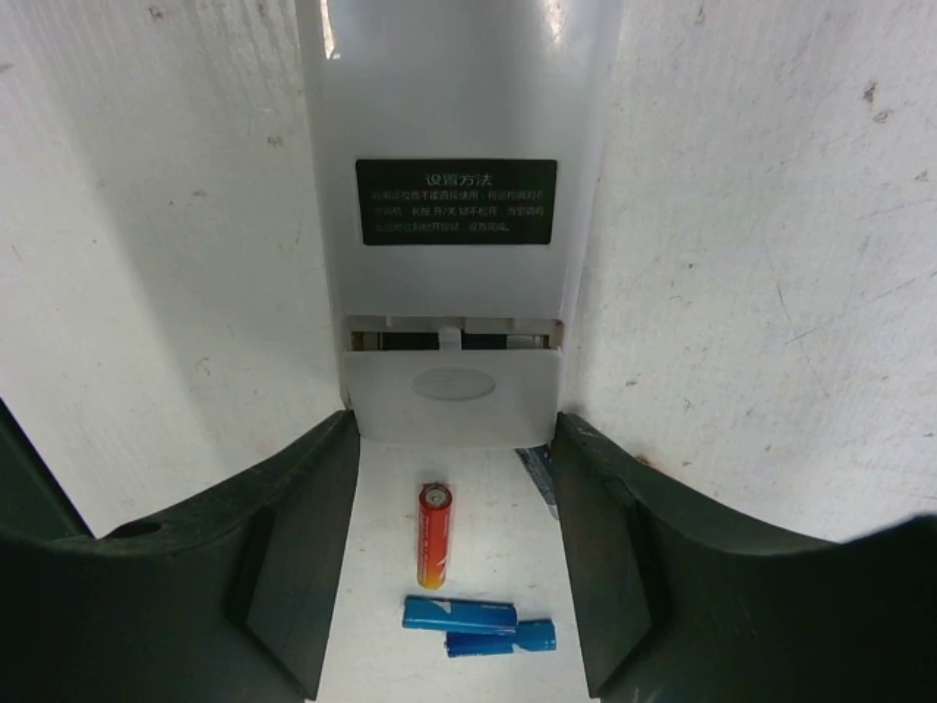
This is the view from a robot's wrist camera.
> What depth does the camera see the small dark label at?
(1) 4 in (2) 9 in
1
